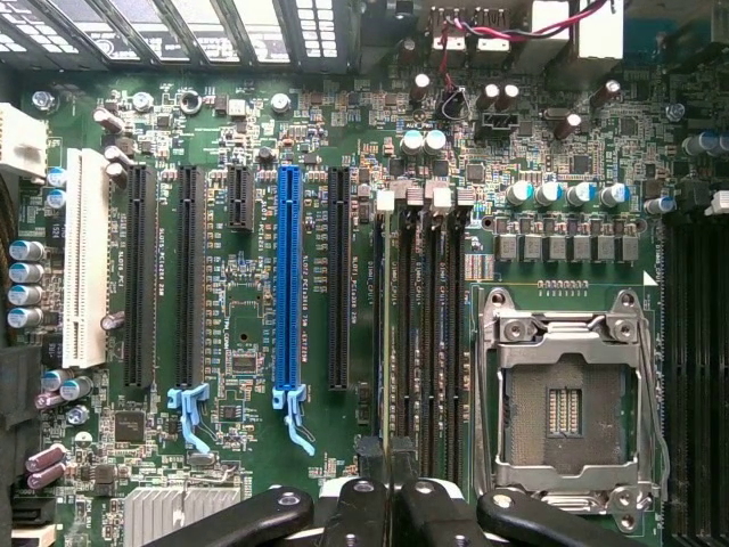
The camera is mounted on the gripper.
Point (494, 447) is how far from the camera? -> Somewhere near 18.7 centimetres.
Is point (628, 308) out past 30 centimetres from the camera? Write 1 for yes and 0 for no. -> 0
What's the camera's distance to the open CPU socket located at (564, 398)? -> Close to 18.9 centimetres.
What's the 3D distance the open CPU socket located at (564, 398) to the ram located at (381, 332)? -> 8.3 centimetres
So how far away from us is the ram located at (381, 332) in this picture? -> About 18.7 centimetres from the camera.
